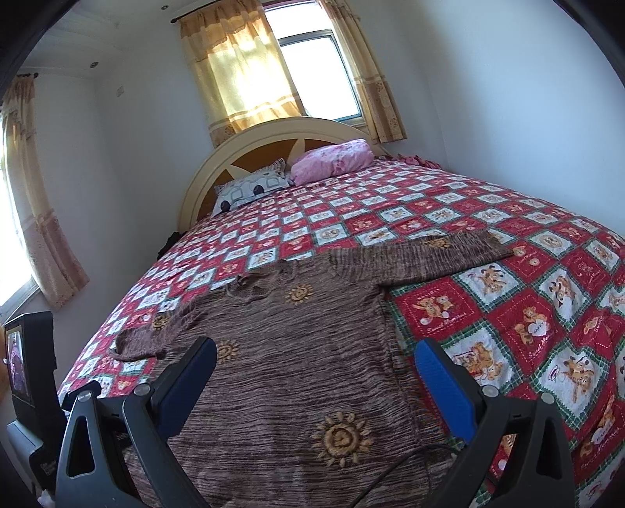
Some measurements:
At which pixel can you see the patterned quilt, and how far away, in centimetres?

(x=508, y=313), 21.6 centimeters

